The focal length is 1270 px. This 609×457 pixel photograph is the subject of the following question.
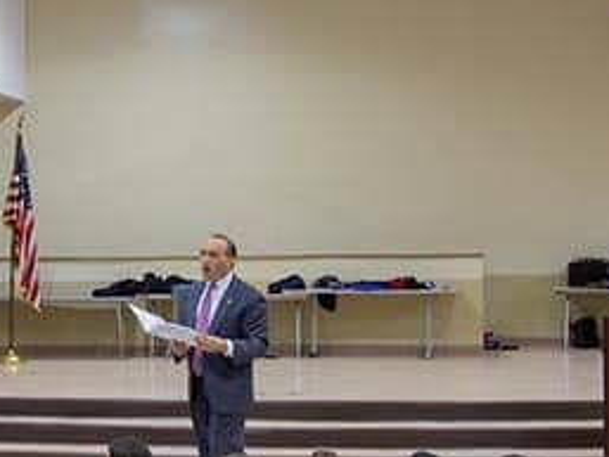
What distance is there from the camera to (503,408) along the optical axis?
30.1 feet

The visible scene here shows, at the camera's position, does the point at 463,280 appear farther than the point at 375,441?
Yes

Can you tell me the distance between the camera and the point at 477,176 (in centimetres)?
1425

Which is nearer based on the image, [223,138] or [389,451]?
[389,451]

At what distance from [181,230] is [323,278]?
1902 millimetres

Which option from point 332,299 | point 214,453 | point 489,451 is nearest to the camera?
point 214,453

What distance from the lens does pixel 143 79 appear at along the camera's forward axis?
14512mm

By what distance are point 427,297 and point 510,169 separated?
6.10 feet

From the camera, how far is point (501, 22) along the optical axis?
14.2 m

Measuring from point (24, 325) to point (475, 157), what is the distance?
17.6 feet

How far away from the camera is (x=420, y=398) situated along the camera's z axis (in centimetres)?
943

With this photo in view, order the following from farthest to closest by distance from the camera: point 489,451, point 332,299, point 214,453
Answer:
point 332,299, point 489,451, point 214,453

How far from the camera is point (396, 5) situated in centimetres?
1432

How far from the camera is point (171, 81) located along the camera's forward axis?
14.5m

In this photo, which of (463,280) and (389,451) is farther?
(463,280)

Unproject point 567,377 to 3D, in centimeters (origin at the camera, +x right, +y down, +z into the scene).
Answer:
(220, 125, 1081)

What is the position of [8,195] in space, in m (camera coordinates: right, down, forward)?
(-3.26, -0.36, 13.77)

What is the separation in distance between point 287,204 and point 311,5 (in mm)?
2263

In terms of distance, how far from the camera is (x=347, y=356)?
1314 centimetres

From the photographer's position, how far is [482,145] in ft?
46.8

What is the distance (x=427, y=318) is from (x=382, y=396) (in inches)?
135

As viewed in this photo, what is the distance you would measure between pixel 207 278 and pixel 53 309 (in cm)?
806

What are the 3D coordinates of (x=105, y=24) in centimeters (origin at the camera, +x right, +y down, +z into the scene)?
(-230, -235, 1452)
